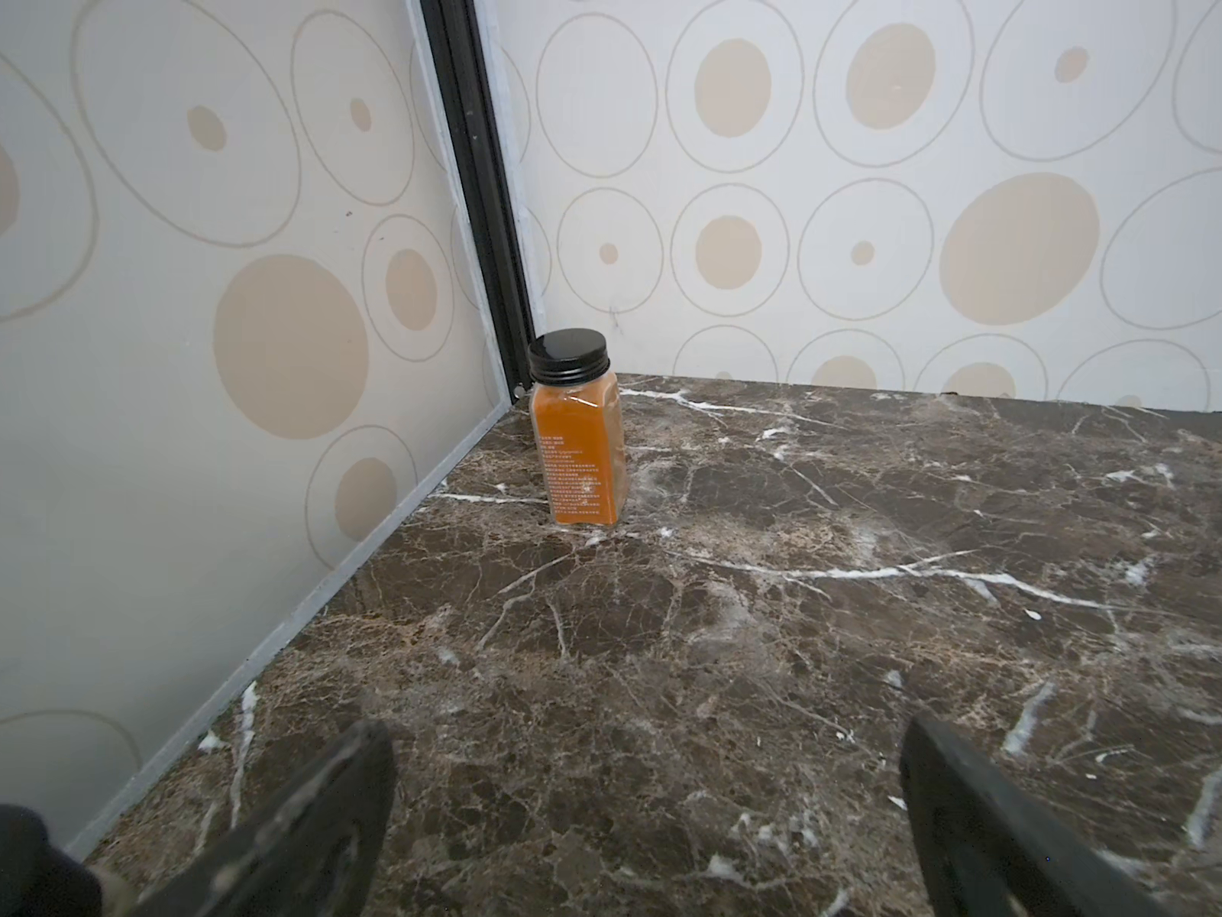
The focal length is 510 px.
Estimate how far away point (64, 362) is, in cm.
21.7
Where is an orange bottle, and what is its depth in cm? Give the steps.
Position in the image: (579, 444)
Edges: (568, 328), (586, 524)
Span in the image = √((586 - 568)² + (524 - 328)²) = 197 px
Actual span ≈ 10.7 cm
Depth = focal length · actual span / span in the image = 510 · 10.7 / 197 = 27.7 cm
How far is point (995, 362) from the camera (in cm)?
43.7
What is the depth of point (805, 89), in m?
0.381
